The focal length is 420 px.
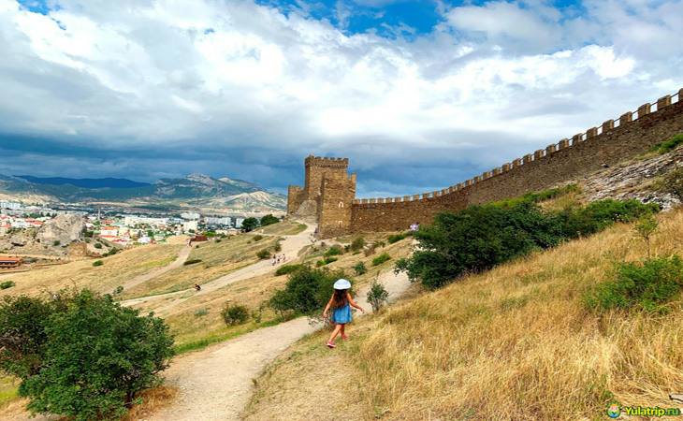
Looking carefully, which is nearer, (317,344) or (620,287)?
(620,287)

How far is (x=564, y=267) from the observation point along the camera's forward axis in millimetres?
9078

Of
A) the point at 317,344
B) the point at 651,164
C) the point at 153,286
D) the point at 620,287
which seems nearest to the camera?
the point at 620,287

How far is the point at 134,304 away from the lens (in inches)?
1036

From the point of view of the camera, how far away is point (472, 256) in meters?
12.2

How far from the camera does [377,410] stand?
4930mm

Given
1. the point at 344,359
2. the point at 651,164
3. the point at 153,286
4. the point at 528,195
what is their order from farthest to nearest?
the point at 153,286
the point at 528,195
the point at 651,164
the point at 344,359

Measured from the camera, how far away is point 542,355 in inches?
185

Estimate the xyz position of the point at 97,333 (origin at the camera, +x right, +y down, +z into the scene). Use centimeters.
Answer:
(-404, 204, 698)

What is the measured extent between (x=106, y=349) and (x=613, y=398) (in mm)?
6820

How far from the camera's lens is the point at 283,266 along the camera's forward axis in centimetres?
2756

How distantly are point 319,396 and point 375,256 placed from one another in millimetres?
19241

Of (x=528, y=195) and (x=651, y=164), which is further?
(x=528, y=195)

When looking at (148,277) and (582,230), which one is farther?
(148,277)

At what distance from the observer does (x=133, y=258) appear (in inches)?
2057

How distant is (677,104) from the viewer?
58.0 feet

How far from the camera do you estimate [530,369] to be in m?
4.61

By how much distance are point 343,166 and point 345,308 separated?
170 feet

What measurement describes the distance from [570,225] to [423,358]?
10.2 meters

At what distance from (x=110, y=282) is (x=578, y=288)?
1662 inches

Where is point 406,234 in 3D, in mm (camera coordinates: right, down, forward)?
(4790, 1758, 30984)

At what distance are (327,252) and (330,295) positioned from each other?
711 inches

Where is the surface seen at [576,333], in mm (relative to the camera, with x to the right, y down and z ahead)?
(3001, 1569, 5363)
